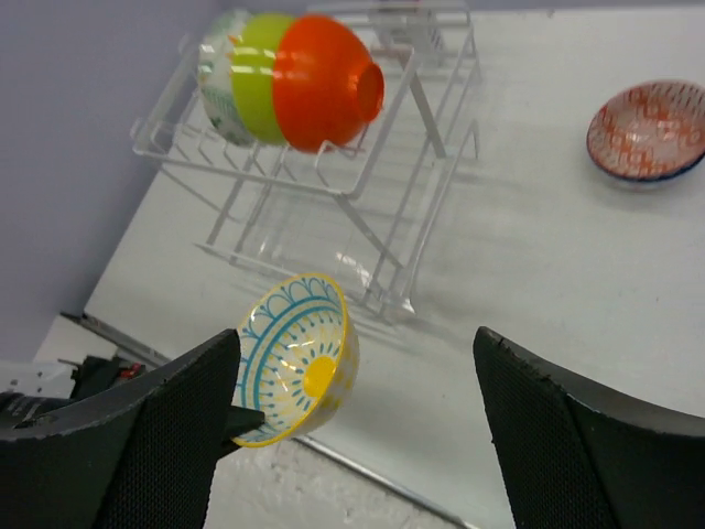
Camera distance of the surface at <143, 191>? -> 35.9 in
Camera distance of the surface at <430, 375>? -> 20.7 in
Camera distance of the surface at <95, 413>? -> 2.9 in
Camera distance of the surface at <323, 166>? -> 27.8 in
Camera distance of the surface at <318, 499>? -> 20.4 in
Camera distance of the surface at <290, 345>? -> 13.4 in
